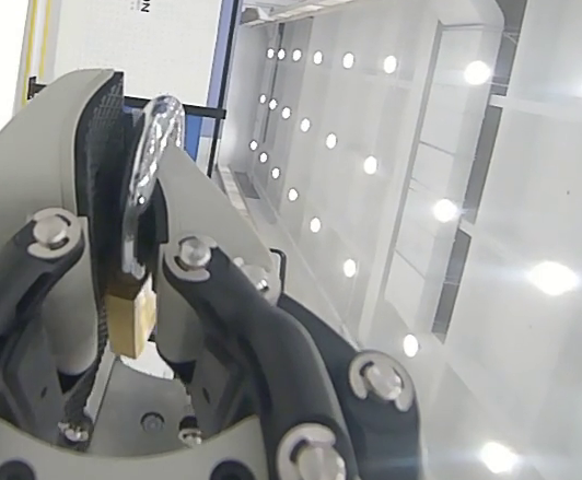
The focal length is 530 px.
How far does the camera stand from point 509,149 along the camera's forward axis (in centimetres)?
639.3

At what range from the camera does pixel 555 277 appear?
621.6 cm

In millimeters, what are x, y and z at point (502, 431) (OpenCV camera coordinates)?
(2251, 2054, 7043)

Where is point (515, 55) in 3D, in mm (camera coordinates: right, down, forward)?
(2423, -2006, 6168)

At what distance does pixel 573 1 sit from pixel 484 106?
1414mm

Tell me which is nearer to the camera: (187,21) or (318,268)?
(187,21)

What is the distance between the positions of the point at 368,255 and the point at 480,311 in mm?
1708

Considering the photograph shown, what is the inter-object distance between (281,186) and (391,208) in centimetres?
204.8

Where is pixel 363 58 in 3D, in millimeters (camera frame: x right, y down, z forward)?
(1097, -2620, 7835)

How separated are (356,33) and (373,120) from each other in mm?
1349

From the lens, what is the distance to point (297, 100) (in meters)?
8.79

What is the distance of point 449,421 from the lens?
768.1cm

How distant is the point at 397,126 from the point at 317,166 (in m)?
1.66

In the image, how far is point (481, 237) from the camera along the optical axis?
6.88 meters

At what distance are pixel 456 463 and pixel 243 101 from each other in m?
5.59

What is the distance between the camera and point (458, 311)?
730.0 centimetres

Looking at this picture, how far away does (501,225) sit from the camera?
6622mm

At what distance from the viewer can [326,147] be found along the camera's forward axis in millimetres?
8587

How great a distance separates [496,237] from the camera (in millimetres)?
6718
